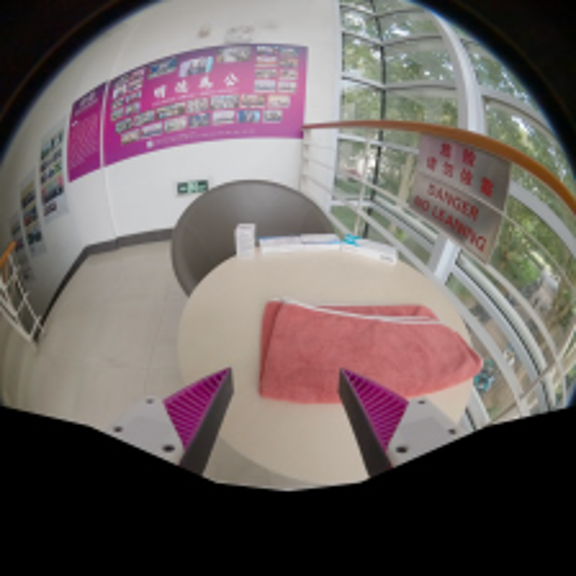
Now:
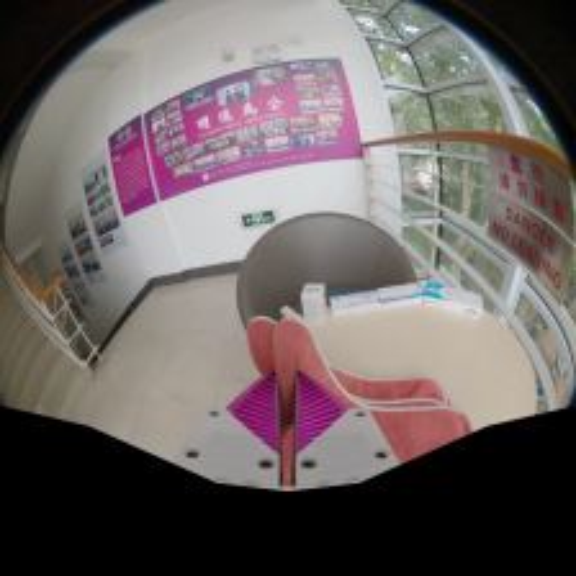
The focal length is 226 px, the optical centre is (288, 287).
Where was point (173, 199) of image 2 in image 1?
[116, 165]
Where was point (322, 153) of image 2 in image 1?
[264, 130]
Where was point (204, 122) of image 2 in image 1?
[160, 91]
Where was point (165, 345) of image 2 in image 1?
[99, 312]
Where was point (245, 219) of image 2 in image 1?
[180, 187]
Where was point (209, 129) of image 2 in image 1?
[163, 98]
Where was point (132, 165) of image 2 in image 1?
[86, 130]
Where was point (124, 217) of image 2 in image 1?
[69, 183]
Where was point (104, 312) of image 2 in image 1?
[42, 284]
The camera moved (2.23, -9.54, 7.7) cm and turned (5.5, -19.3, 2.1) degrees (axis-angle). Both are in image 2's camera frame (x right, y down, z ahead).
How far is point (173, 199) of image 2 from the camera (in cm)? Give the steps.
Same point in image 1: (116, 165)
Lens distortion: too large to triangulate
Depth ≈ 214.3 cm
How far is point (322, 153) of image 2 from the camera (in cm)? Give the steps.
Same point in image 1: (264, 130)
Lens distortion: too large to triangulate
Depth ≈ 184.4 cm
